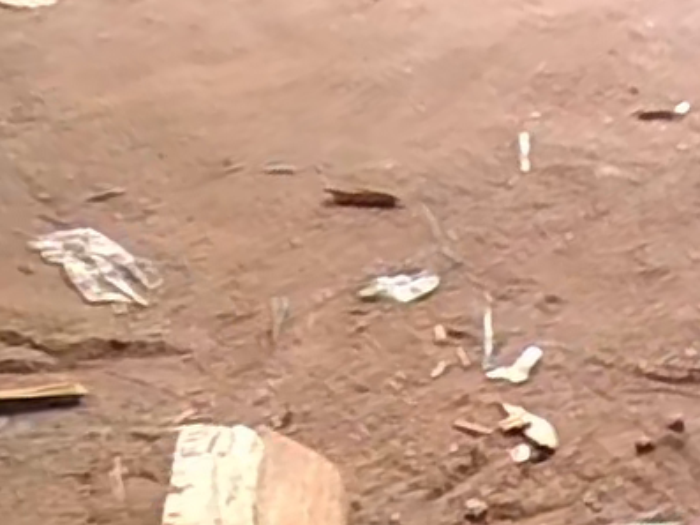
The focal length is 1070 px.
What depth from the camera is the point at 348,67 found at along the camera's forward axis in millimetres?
1194

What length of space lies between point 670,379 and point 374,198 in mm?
321

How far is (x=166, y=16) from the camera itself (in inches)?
49.51

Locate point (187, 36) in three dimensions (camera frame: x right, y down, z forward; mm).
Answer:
(-187, -260, 1220)

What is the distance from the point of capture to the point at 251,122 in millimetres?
1047

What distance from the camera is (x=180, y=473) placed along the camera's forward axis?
1.861 ft

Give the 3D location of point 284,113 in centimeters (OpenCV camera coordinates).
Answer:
(-6.6, -15.0, 107.2)

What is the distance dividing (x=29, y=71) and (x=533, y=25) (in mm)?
638

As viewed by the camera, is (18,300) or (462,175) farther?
(462,175)

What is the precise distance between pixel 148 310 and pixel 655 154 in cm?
56.1

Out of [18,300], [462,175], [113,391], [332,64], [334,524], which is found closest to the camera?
[334,524]

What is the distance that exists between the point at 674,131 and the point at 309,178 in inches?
16.19

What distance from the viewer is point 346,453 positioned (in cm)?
66.8

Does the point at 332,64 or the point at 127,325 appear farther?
the point at 332,64

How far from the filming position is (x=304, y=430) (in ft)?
2.238

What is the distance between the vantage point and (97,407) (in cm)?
68.6

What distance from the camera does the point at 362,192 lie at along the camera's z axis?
97.4cm

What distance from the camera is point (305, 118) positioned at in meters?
1.064

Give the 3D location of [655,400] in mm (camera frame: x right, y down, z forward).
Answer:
(207, 94, 740)

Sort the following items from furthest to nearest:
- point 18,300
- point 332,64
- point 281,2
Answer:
point 281,2 → point 332,64 → point 18,300

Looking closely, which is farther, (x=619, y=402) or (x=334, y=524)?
(x=619, y=402)

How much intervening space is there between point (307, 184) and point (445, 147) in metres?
0.167

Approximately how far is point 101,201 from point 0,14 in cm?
48.7
